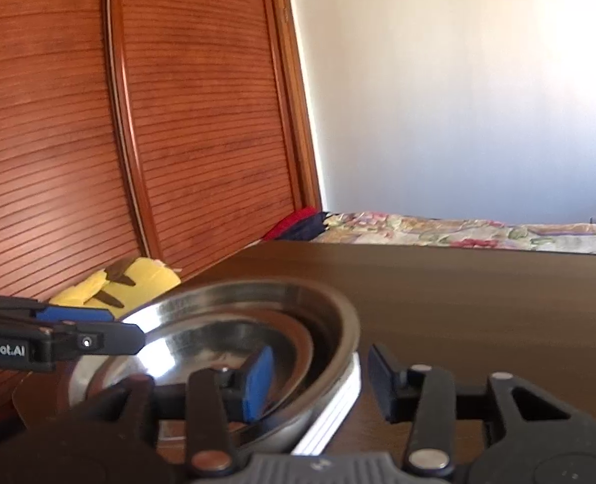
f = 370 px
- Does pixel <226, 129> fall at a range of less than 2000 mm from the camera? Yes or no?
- yes
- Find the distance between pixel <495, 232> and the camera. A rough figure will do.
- 1224 mm
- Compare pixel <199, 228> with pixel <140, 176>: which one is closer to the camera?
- pixel <140, 176>
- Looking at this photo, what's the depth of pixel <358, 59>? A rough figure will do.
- 2119 mm
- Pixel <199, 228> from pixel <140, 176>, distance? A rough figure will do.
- 264 mm
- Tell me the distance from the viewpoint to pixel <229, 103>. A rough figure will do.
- 1184 mm
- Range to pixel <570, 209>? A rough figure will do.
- 1647 mm
